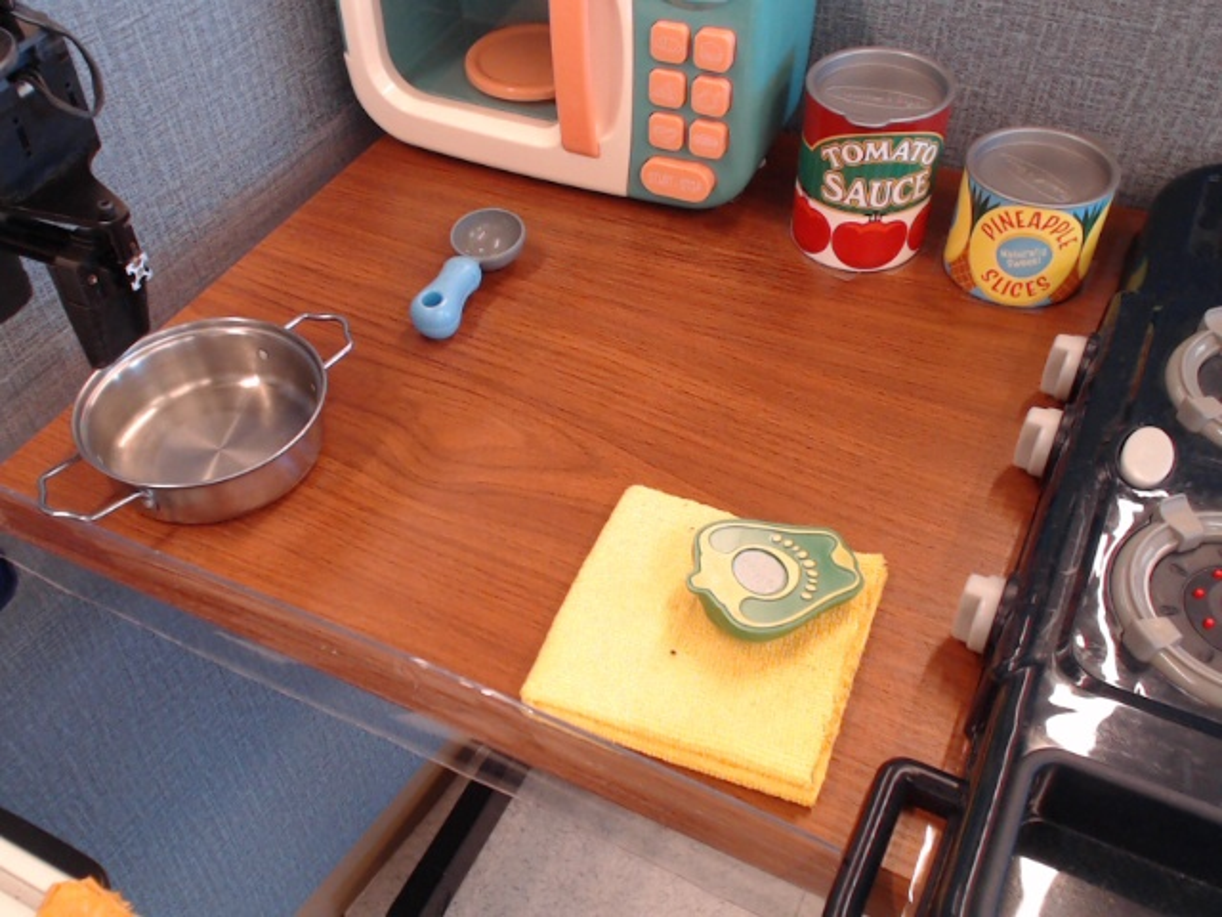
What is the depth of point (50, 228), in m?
0.410
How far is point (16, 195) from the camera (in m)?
0.388
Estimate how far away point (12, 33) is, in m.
0.382
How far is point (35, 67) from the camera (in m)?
0.381
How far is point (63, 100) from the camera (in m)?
0.395
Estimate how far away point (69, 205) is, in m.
0.388
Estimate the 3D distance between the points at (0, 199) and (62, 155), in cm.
2.8
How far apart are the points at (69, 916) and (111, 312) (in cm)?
23.2
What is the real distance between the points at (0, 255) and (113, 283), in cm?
7.0
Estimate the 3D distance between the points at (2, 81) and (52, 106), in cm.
2.8
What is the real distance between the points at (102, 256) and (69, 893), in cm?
22.0
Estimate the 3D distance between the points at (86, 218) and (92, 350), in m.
0.057
